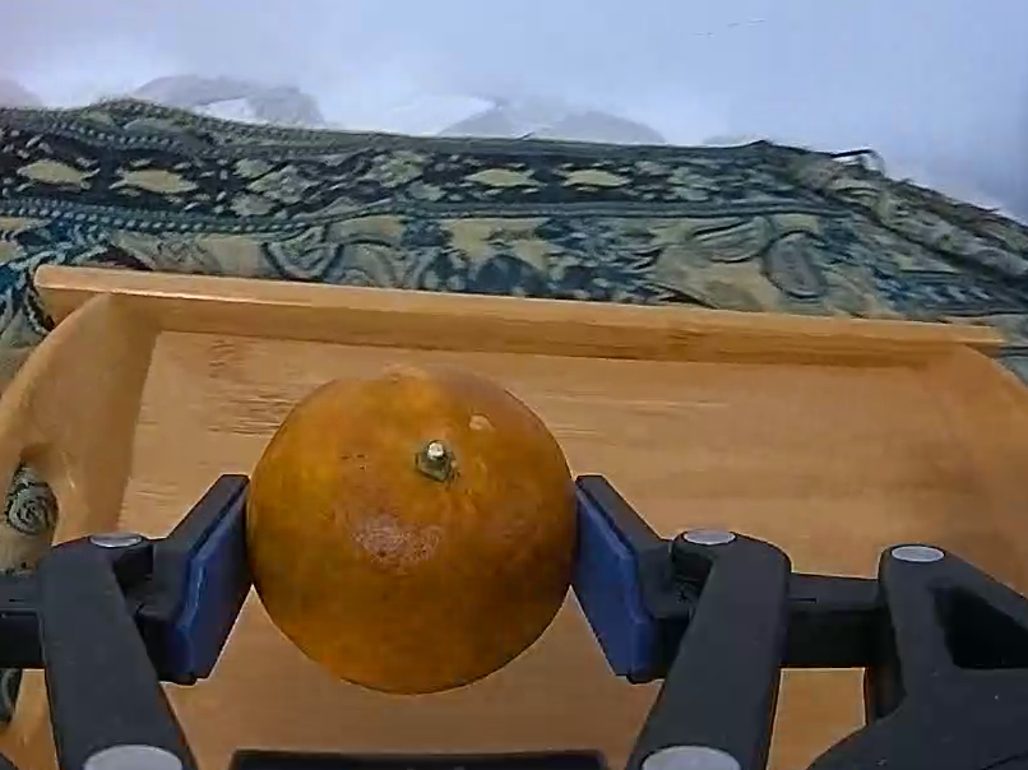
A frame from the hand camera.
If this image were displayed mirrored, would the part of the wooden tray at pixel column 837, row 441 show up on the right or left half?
left

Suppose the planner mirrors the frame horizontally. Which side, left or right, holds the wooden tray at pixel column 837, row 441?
left

